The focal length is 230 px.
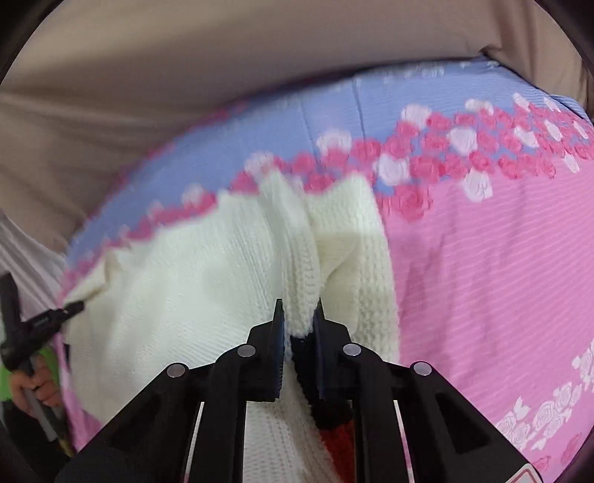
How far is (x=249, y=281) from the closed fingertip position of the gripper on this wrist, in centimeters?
6.2

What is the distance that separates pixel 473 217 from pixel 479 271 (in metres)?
0.050

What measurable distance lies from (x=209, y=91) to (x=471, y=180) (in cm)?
42.4

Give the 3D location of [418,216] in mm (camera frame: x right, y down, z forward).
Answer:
(108, -32, 185)

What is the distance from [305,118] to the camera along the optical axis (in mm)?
284

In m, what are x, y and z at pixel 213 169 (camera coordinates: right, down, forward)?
(-0.127, -0.124, 0.317)

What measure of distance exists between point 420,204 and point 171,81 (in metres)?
0.411

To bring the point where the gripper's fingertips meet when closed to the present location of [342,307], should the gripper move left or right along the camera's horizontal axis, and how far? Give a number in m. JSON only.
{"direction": "right", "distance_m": 0.025}

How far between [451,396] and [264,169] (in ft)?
0.929

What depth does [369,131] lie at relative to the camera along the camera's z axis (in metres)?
0.238

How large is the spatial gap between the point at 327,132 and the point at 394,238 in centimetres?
16.2

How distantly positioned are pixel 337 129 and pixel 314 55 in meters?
0.133

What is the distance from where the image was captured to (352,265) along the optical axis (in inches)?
5.55

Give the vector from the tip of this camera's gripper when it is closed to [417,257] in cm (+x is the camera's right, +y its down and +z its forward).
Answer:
(9.8, -3.2, 4.3)

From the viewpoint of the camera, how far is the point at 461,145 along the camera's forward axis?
188 millimetres

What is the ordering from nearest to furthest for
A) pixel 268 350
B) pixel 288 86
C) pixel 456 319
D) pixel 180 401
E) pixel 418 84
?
pixel 180 401 < pixel 268 350 < pixel 456 319 < pixel 418 84 < pixel 288 86

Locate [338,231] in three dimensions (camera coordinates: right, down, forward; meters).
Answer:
(0.028, -0.014, 0.156)

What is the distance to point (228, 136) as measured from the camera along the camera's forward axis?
344mm

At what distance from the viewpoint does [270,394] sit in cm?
6.6

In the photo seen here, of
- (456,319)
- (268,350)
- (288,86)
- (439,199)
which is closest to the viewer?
(268,350)

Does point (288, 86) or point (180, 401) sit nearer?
point (180, 401)

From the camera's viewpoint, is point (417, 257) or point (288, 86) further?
point (288, 86)

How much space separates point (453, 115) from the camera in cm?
20.2

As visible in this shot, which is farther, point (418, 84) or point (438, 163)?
point (418, 84)

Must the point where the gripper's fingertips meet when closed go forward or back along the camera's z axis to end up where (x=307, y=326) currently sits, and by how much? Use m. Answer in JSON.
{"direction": "back", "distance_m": 0.024}

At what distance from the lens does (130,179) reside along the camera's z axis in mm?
482

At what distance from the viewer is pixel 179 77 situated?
0.848ft
